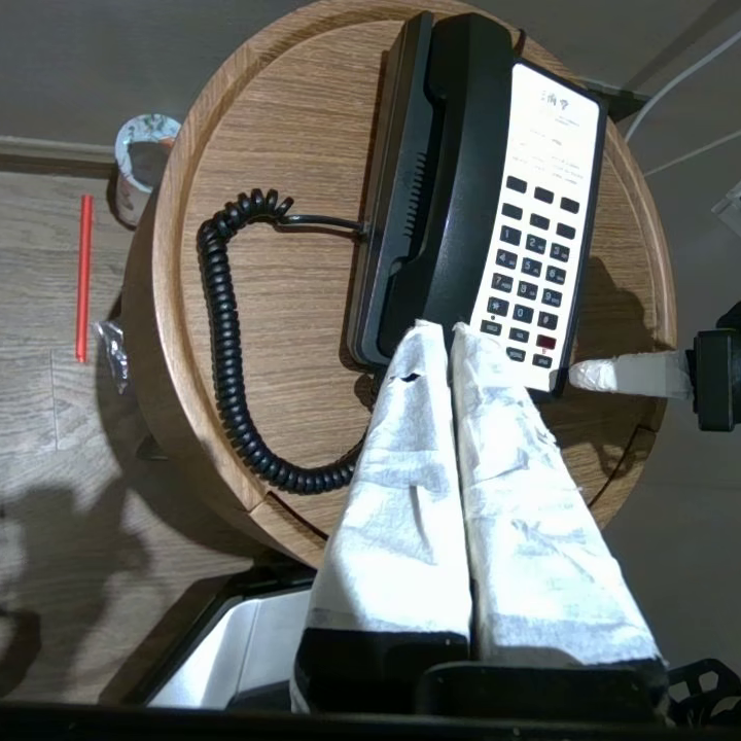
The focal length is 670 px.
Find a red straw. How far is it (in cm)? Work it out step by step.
Pixel: (86, 199)
Endpoints: (80, 362), (87, 195)
Size in the image = sqrt((87 - 80)^2 + (362 - 195)^2) = 167 px
True size: about 23.6 cm
Depth = focal length * true size / size in the image = 670 * 23.6 / 167 = 94.7 cm
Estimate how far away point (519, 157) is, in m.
0.44
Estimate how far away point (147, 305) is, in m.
0.37
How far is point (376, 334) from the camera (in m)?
0.40
